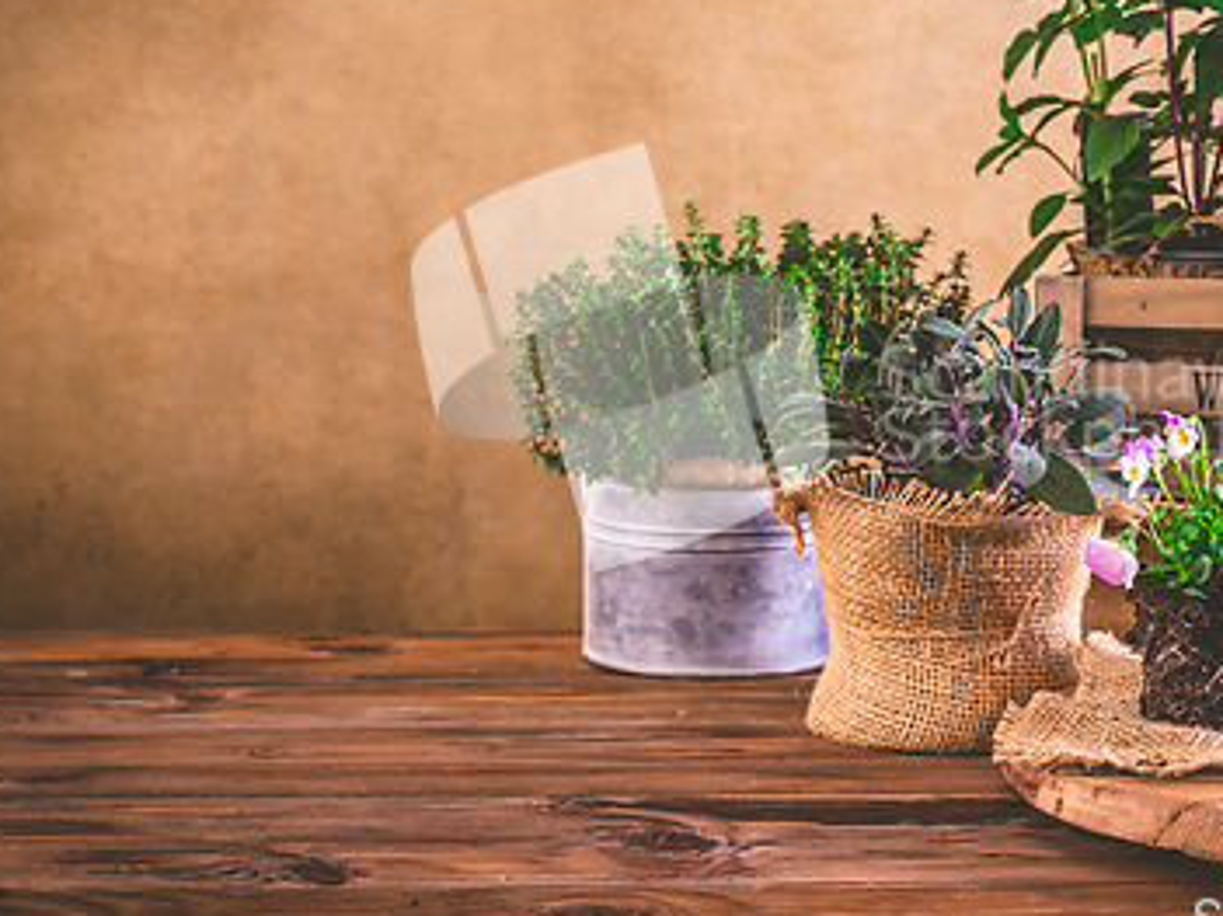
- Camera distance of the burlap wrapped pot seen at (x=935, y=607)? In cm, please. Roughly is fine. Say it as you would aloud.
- One hundred six centimetres.
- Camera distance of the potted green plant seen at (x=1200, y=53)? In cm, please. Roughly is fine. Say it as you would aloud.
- One hundred nineteen centimetres.
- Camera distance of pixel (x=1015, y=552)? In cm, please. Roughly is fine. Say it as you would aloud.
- One hundred six centimetres.
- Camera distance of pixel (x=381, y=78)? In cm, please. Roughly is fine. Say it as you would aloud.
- One hundred fifty-eight centimetres.
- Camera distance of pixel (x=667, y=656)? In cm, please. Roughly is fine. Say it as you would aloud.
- One hundred twenty-two centimetres.
